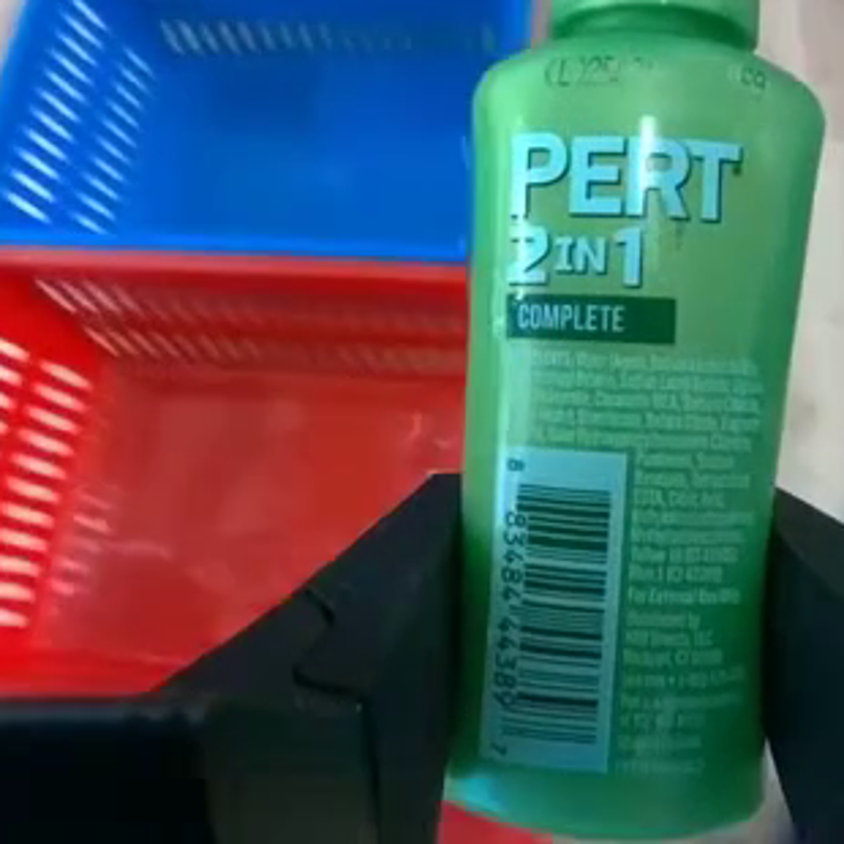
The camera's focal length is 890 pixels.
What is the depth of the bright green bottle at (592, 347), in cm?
8.6
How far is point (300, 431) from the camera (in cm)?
26.4
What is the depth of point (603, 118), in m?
0.081
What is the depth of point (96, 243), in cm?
22.6
